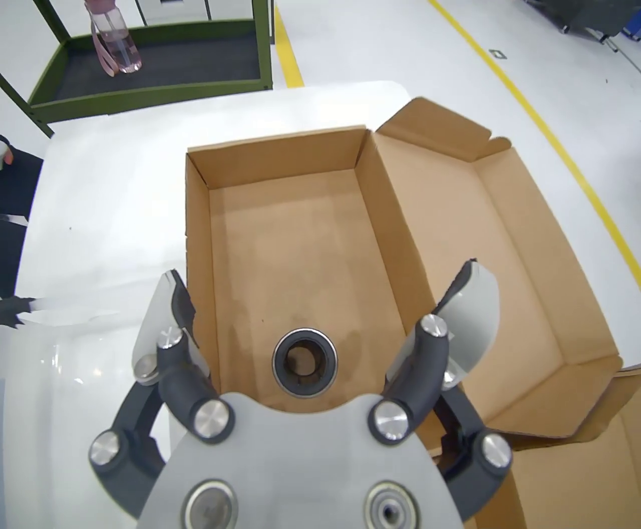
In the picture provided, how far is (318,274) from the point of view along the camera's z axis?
0.274 m

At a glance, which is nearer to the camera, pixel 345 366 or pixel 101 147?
pixel 345 366

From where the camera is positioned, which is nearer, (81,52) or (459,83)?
(81,52)

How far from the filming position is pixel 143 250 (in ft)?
0.927

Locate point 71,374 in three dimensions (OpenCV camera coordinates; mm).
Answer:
(-258, 129, 230)

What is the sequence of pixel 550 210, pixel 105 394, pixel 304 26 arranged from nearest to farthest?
pixel 105 394 < pixel 550 210 < pixel 304 26

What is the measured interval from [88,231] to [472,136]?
50.9 centimetres

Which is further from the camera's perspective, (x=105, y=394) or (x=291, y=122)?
(x=291, y=122)

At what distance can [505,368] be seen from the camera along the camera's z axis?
199mm

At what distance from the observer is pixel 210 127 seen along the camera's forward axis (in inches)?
13.83

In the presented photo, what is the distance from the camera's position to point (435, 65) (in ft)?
4.279

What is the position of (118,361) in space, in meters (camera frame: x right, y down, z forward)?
(-0.207, 0.115, 0.238)

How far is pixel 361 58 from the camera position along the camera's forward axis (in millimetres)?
1295

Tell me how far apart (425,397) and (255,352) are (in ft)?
0.687

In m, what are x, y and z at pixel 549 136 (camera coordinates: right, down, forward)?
(1.209, -0.598, 1.145)

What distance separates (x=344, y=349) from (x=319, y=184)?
0.669 ft

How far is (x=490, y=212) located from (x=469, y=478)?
1.123 feet

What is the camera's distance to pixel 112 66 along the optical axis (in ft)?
2.073

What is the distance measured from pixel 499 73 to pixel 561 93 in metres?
0.417

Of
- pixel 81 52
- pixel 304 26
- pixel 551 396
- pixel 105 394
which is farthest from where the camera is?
pixel 304 26

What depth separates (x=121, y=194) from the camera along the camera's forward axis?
30.8cm

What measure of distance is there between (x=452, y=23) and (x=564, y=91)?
2.783ft

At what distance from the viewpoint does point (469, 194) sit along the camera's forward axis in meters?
0.306
